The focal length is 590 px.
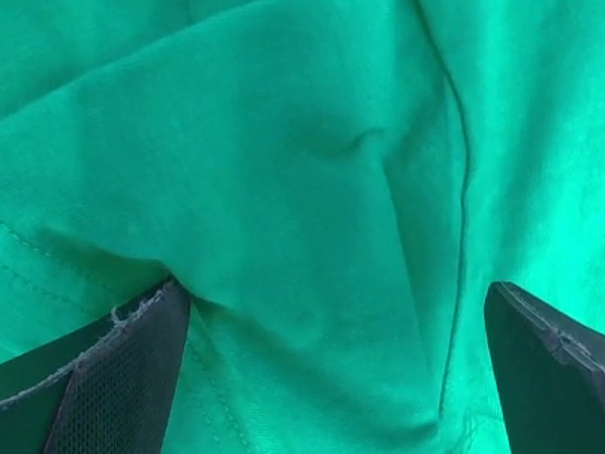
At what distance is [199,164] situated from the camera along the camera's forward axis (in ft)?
0.455

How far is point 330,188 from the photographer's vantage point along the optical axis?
0.478 ft

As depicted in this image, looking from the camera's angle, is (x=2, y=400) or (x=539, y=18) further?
(x=539, y=18)

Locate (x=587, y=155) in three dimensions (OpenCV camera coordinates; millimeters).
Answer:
(79, -20, 156)

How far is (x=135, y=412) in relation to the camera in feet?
0.364

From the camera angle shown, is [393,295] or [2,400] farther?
[393,295]

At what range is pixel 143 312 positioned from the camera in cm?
11.9

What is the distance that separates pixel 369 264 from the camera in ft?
0.495

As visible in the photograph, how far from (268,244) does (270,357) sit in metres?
0.029

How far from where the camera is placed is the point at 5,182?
13.4cm

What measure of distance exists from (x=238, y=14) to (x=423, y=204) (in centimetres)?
6.6

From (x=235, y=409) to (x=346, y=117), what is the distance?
79 mm

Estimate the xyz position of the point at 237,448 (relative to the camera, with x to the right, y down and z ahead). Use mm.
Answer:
(-17, 57, 155)

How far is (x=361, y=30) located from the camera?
14.0 centimetres

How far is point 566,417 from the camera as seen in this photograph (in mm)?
93

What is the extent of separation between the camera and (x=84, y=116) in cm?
13.4

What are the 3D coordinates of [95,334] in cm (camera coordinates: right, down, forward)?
(-3.6, 1.9, 10.6)

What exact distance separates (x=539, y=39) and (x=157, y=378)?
124 millimetres

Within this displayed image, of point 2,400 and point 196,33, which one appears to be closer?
point 2,400

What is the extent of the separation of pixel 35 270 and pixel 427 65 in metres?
0.106

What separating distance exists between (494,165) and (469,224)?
0.056 feet
